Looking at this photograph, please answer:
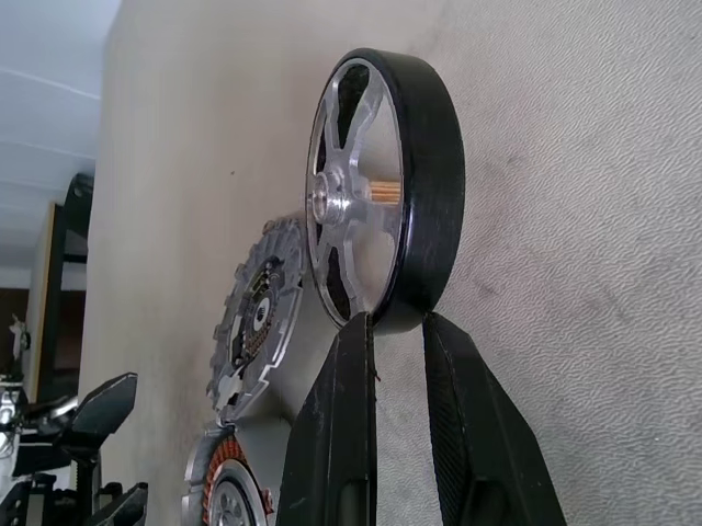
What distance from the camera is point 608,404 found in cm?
9.4

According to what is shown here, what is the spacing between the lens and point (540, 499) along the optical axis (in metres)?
0.059

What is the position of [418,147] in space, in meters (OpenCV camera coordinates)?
(0.013, -0.021, 0.080)

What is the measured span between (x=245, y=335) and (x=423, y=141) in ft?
0.461

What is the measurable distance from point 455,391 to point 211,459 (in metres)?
0.167

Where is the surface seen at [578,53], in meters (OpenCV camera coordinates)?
(0.059, -0.053, 0.110)

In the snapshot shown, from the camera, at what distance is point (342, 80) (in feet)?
0.377

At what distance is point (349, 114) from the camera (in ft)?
0.398

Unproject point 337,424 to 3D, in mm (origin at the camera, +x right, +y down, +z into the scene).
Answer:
(-2, 26, 69)

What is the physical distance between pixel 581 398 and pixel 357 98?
9.4 cm

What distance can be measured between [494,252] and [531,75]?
0.164ft

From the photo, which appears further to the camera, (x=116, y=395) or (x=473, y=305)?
(x=116, y=395)

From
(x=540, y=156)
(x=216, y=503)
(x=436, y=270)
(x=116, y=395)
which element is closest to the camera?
(x=436, y=270)

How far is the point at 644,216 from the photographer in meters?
0.094

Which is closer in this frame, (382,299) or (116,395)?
(382,299)

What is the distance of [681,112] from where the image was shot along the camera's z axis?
0.092 metres

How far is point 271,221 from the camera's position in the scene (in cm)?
18.9

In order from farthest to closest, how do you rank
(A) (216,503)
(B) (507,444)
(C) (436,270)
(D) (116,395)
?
(D) (116,395), (A) (216,503), (C) (436,270), (B) (507,444)

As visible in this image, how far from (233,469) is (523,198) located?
154mm

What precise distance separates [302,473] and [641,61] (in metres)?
0.113

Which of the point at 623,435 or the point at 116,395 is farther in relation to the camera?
the point at 116,395

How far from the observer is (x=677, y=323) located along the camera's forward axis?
87mm

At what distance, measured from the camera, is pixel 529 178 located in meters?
0.116
